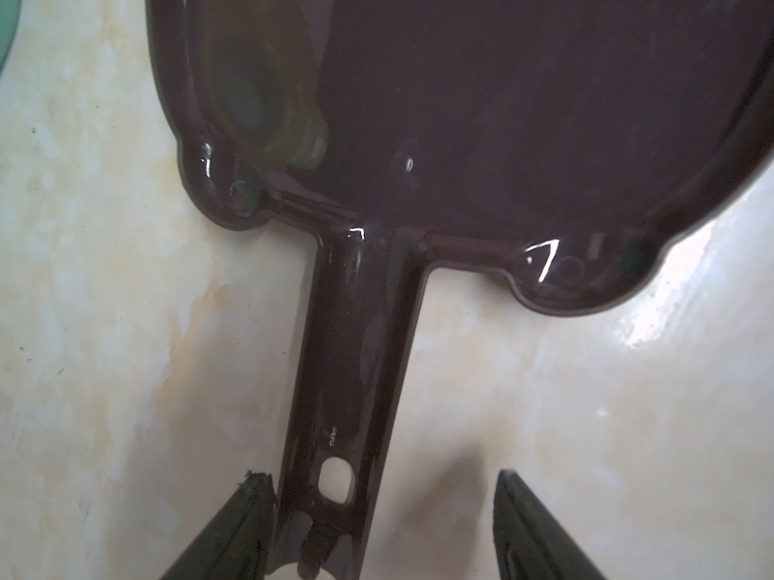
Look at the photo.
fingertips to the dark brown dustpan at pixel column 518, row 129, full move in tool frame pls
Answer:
3.7cm to the right, 8.0cm up, 3.8cm forward
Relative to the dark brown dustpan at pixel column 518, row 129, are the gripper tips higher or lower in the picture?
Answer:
lower
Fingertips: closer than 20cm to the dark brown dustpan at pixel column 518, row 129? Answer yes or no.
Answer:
yes
